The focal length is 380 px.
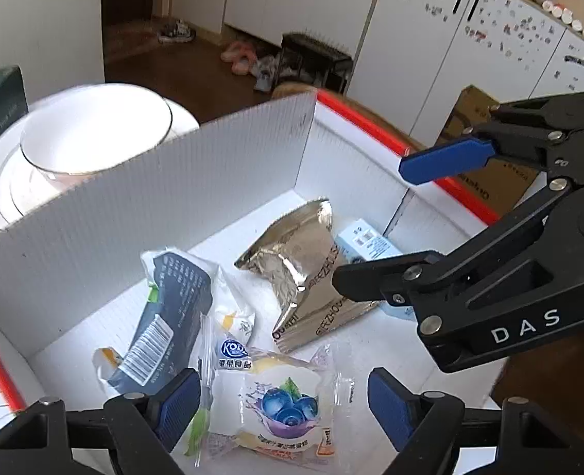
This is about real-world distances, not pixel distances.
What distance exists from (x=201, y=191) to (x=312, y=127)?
11.1 cm

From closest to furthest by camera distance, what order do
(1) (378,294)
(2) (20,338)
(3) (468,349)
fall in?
1. (3) (468,349)
2. (1) (378,294)
3. (2) (20,338)

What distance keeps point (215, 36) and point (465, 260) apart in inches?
105.85

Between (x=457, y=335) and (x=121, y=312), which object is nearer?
(x=457, y=335)

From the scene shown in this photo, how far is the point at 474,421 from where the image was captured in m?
0.084

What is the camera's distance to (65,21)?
33.57 inches

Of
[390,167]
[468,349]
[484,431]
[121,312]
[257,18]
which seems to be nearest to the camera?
[484,431]

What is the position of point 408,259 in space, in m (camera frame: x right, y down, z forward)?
(0.043, 0.008, 0.138)

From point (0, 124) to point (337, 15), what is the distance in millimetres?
1807

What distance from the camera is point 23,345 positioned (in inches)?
7.81

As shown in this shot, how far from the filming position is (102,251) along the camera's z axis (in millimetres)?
218

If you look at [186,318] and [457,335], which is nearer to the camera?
[457,335]

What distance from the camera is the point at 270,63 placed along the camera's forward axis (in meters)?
2.074

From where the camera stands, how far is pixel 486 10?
1253 millimetres

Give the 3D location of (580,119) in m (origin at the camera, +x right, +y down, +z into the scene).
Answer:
(0.129, -0.058, 0.133)

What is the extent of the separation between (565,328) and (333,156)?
0.815 feet

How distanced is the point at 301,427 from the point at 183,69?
229.4cm

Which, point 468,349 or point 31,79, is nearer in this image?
point 468,349

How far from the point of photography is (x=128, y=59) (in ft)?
6.879

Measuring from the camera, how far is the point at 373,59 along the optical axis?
1.735m

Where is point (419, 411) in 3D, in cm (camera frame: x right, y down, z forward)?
(3.6, 4.7, 9.4)

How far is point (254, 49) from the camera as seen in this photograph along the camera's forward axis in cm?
222.1

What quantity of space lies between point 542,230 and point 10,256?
235 mm
